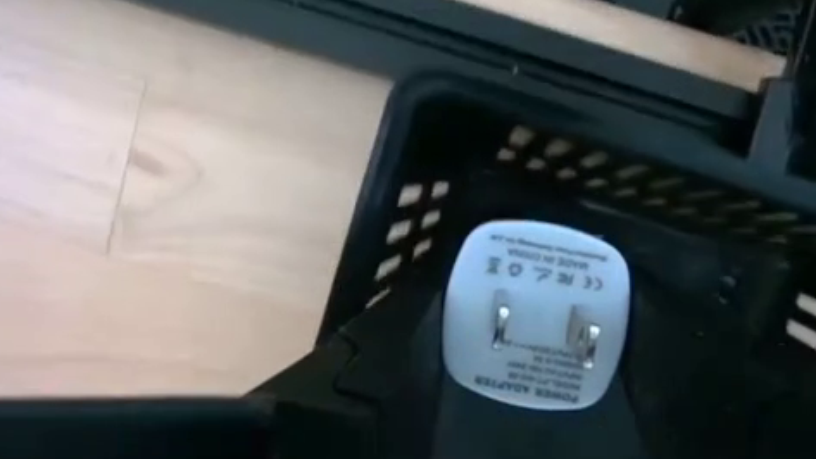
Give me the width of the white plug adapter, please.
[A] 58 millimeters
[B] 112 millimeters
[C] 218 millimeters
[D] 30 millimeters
[D]

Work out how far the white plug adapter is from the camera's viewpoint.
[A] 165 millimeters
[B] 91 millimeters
[B]

